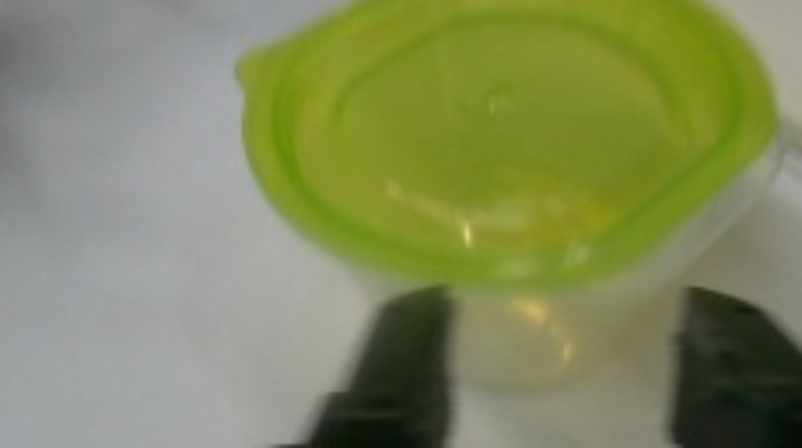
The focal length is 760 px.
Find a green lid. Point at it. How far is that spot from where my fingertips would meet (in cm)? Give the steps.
Where the fingertips would meet: pixel (549, 362), depth: about 11.2 cm
Green lid: pixel (502, 120), depth: about 17.7 cm
Ahead = object depth - fingertip depth = 17.7 - 11.2 = 6.5 cm
Right of the fingertips: about -0.6 cm
Down from the fingertips: about -5.2 cm
Distance = sqrt(ahead^2 + right^2 + down^2) = sqrt(6.5^2 + (-0.6)^2 + (-5.2)^2) = 8.3 cm
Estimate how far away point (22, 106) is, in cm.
27.6
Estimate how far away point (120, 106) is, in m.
0.271
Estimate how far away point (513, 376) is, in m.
0.186
